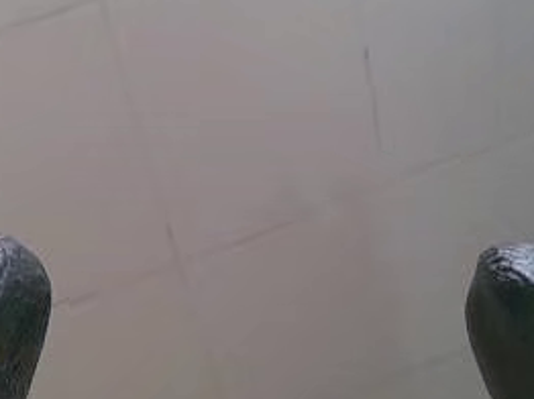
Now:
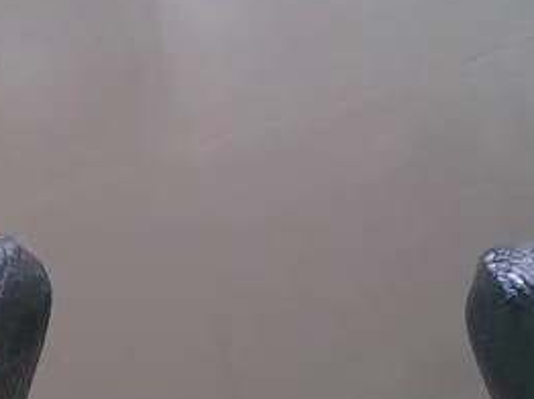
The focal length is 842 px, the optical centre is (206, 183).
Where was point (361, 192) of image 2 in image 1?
out of view
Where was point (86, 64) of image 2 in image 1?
out of view
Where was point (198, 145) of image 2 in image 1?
out of view
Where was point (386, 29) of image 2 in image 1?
out of view
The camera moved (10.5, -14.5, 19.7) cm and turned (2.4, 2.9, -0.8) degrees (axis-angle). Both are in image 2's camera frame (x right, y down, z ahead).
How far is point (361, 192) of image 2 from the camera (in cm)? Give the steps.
Match in image 1: out of view, so can't triangulate
Depth by eye ≈ 48.9 cm
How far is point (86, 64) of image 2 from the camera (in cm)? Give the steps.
Match in image 1: out of view, so can't triangulate
Depth by eye ≈ 39.4 cm
